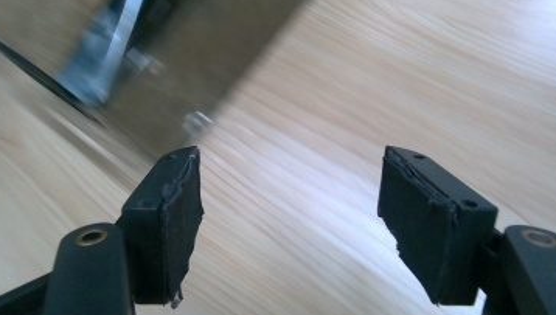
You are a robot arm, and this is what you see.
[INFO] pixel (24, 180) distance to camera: 230 millimeters
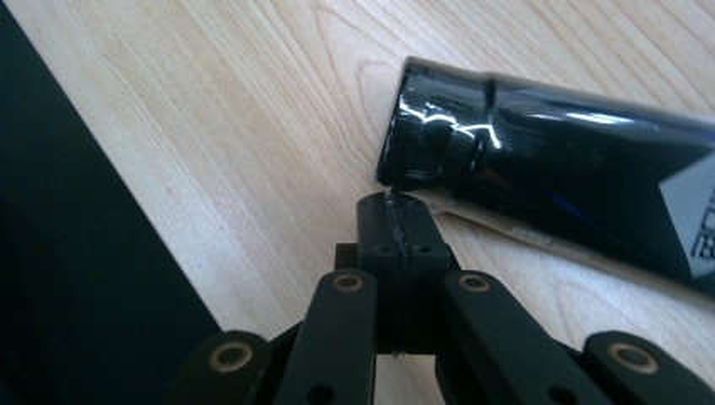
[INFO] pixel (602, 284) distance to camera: 118 millimeters
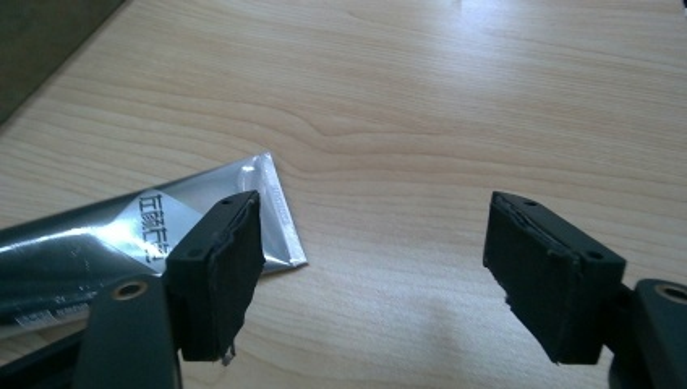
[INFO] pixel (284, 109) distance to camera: 202 millimeters
